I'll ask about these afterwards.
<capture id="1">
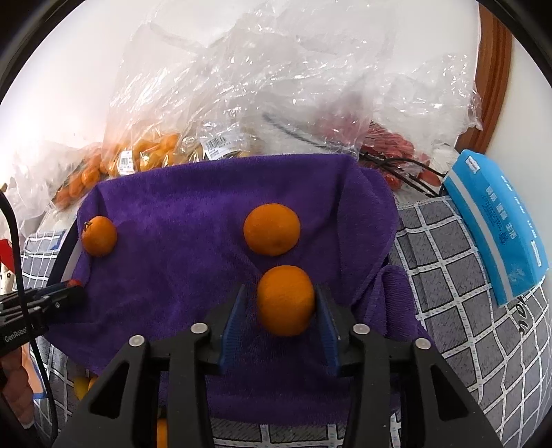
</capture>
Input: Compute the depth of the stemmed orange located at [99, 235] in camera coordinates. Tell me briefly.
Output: Close to 154 mm.
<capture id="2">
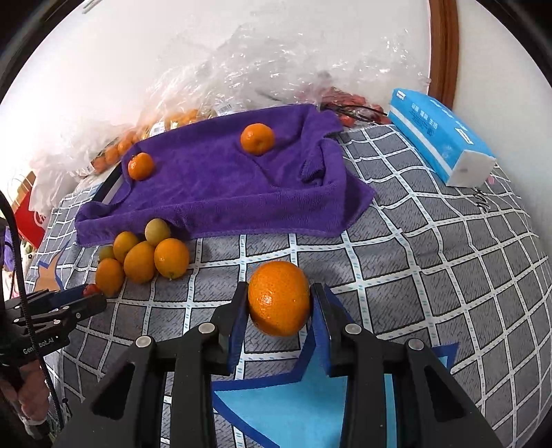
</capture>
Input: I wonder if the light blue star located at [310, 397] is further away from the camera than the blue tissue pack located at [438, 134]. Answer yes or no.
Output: no
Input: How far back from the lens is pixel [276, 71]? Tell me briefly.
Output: Around 247 mm.
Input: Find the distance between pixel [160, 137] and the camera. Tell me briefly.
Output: Its depth is about 301 mm.
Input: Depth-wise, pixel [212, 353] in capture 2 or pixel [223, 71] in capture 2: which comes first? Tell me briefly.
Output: That would be pixel [212, 353] in capture 2.
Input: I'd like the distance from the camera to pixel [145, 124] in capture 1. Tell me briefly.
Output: Looks like 229 mm.
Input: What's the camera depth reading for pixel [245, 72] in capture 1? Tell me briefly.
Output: That's 168 mm.
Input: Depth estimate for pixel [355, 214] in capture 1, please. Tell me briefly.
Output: It's roughly 161 mm from the lens.
